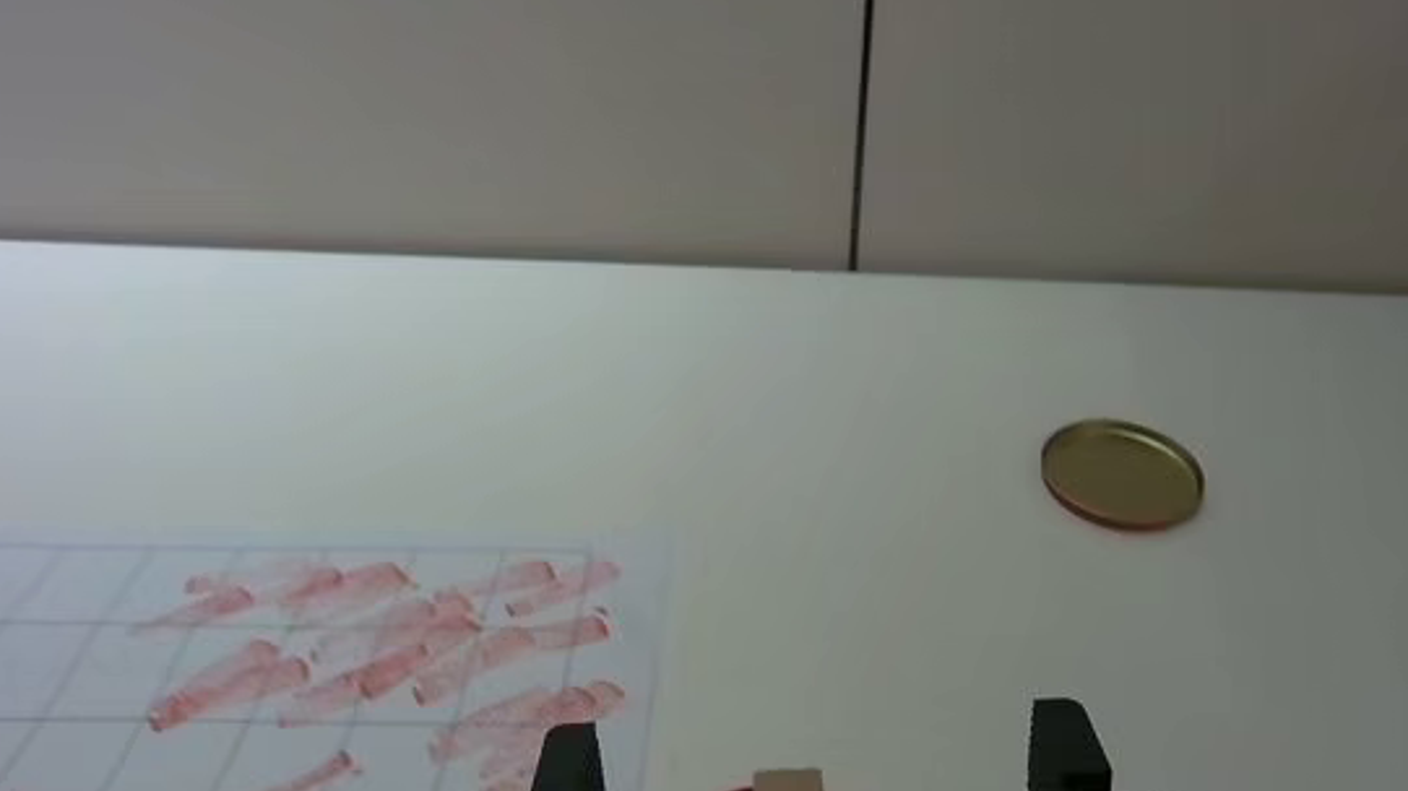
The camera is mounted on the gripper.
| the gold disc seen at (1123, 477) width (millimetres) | 66 |
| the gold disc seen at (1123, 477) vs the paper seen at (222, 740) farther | gold disc |
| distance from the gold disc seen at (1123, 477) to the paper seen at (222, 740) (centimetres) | 34 |
